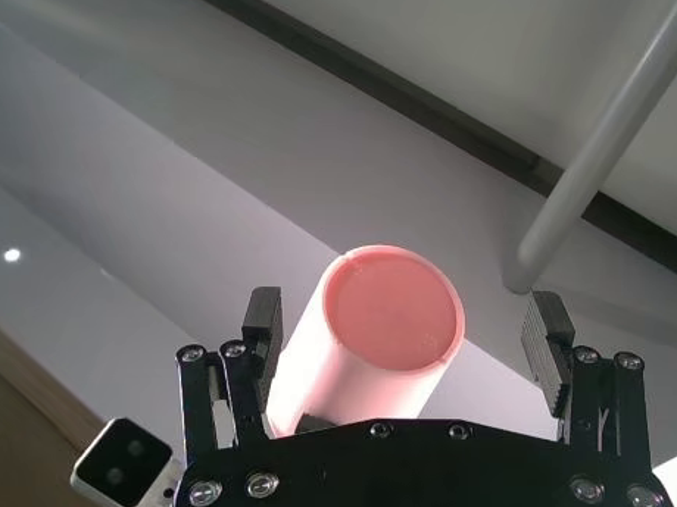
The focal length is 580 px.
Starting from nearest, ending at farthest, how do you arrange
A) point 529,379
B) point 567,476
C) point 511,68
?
1. point 567,476
2. point 529,379
3. point 511,68

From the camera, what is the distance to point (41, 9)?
3.652 ft

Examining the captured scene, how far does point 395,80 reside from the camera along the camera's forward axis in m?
1.086

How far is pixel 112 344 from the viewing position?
1.282 m

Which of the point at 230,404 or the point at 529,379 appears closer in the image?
the point at 230,404

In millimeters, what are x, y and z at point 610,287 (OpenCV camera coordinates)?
(420, 52, 878)

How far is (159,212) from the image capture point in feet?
3.547

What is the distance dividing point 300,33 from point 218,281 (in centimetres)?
52.2

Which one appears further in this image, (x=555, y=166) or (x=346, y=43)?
(x=346, y=43)

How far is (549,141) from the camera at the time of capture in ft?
3.068

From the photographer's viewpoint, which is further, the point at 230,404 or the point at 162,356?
the point at 162,356

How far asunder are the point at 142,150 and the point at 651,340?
0.863 metres

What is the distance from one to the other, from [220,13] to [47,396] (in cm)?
87.3

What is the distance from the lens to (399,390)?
0.203m

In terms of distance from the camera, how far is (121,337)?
129.3 centimetres

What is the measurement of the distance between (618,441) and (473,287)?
2.342 feet

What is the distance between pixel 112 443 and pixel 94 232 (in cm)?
107.7

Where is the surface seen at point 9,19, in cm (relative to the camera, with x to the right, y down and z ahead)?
(-60.6, -43.2, 107.6)

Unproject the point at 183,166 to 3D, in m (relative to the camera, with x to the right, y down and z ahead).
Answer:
(-0.251, -0.141, 0.947)

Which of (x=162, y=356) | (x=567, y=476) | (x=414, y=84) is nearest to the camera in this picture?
(x=567, y=476)

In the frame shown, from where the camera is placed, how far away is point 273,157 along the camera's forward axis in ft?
3.080

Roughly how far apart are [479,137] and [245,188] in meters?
0.449

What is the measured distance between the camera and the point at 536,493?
0.104m
